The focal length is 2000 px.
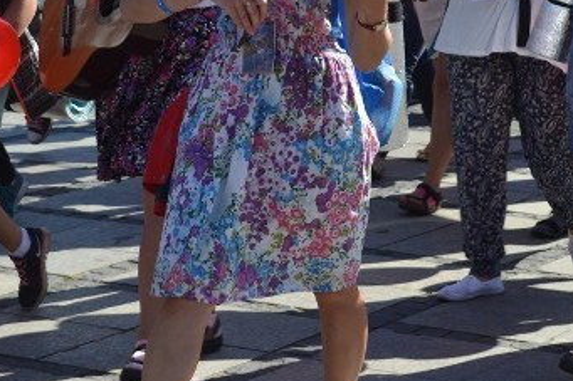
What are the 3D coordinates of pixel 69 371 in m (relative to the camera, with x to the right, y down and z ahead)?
(-0.70, 0.59, 6.45)

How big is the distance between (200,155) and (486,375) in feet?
5.66

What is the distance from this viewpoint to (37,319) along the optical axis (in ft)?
23.5

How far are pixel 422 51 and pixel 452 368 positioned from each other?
2921 mm

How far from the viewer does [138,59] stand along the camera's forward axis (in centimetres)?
613

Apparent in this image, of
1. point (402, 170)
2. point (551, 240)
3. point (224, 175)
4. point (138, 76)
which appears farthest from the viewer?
point (402, 170)

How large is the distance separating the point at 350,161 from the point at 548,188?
269cm

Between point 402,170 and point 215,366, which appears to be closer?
point 215,366

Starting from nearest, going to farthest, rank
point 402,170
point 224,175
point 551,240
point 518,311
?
1. point 224,175
2. point 518,311
3. point 551,240
4. point 402,170

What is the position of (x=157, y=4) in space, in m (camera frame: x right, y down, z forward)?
(-0.34, -0.48, 5.16)

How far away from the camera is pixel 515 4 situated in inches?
302

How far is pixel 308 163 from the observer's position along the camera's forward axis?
5.14 meters

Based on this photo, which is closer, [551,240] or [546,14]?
[546,14]

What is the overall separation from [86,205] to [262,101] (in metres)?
4.36

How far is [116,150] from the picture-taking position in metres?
6.19

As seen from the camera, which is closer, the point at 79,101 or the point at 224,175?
the point at 224,175

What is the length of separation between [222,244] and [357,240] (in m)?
0.39

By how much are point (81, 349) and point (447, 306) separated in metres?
1.49

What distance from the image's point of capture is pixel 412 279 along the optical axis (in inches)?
312

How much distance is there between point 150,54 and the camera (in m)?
6.13

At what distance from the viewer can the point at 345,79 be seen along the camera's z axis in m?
5.20

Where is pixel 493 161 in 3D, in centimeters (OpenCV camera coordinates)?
(79, -11, 766)

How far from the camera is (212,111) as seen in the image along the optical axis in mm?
5166
